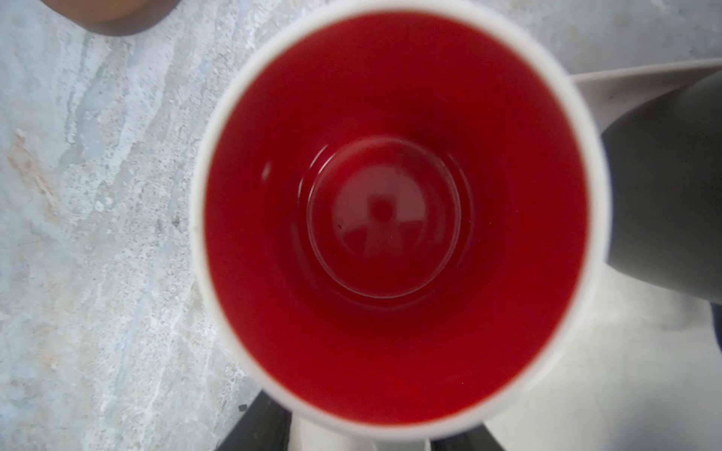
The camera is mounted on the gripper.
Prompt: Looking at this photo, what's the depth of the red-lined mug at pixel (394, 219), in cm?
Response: 12.7 cm

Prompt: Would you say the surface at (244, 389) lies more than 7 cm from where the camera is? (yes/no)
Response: yes

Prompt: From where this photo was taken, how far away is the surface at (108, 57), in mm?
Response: 144 mm

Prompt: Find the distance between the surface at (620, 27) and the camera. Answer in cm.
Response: 11.6 cm

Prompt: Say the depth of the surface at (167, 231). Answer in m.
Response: 0.149 m

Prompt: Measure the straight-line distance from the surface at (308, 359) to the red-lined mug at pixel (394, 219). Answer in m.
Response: 0.076 m

